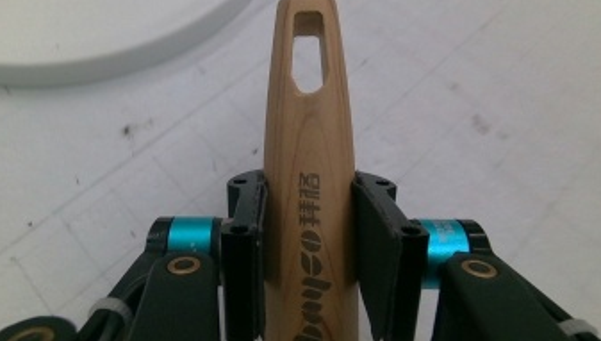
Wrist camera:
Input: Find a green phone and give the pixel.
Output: not found
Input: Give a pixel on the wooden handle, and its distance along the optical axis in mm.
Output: (309,166), 85 millimetres
